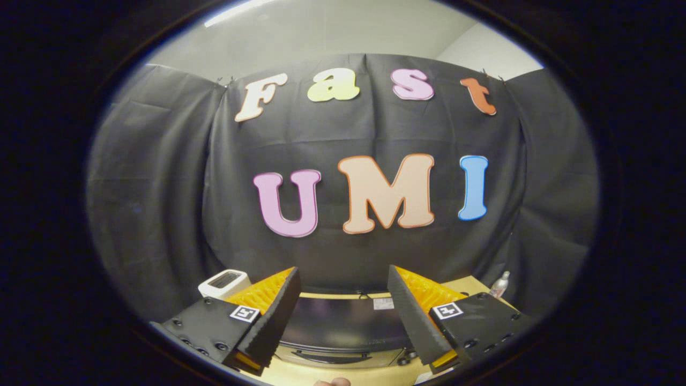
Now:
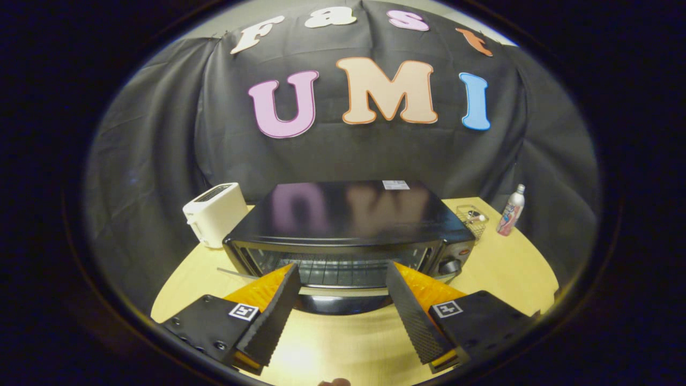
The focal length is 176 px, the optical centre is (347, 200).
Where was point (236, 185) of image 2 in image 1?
[245, 275]
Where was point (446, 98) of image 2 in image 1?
[444, 192]
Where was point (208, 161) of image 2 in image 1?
[216, 238]
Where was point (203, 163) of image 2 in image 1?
[211, 238]
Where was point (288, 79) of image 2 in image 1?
[291, 177]
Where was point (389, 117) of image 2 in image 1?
[387, 225]
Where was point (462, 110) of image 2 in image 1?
[459, 203]
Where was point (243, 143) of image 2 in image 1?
[249, 233]
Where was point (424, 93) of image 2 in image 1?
[423, 194]
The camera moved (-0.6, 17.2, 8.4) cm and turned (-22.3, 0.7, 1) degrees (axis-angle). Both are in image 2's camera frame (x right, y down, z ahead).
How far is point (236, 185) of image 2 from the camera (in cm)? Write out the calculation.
Same point in image 1: (245, 275)
Lens distortion: too large to triangulate
Depth ≈ 47.8 cm
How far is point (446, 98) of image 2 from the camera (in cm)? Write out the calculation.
Same point in image 1: (444, 192)
Lens distortion: too large to triangulate
Depth ≈ 46.2 cm
